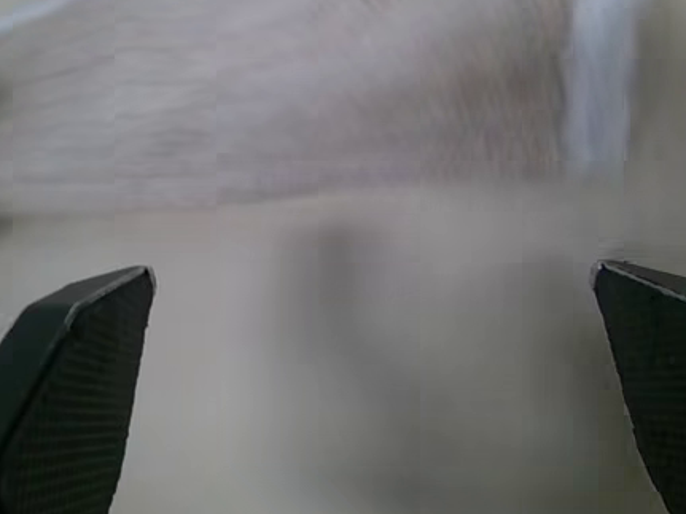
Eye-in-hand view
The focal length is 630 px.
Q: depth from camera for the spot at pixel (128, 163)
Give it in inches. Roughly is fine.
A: 7 inches.
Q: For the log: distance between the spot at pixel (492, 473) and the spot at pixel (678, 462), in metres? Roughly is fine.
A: 0.03 metres.
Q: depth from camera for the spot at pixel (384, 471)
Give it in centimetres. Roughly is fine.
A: 11 centimetres.
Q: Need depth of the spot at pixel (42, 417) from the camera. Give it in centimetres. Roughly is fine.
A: 6 centimetres.
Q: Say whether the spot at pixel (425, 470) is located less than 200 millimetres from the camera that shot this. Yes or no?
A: Yes.
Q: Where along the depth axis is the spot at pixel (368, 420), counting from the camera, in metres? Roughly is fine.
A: 0.12 metres.
